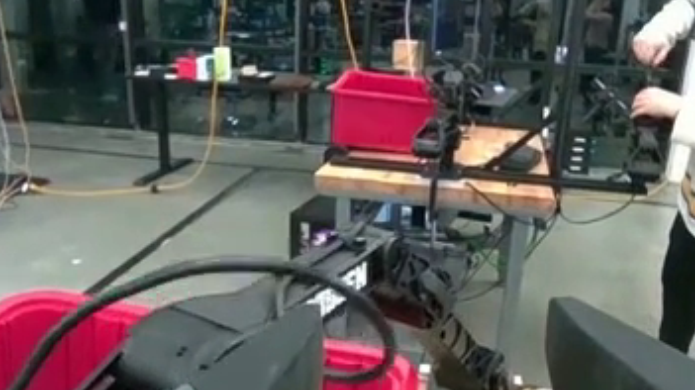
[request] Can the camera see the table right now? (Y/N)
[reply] Y.
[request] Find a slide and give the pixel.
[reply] No slide in view, so I can't say.
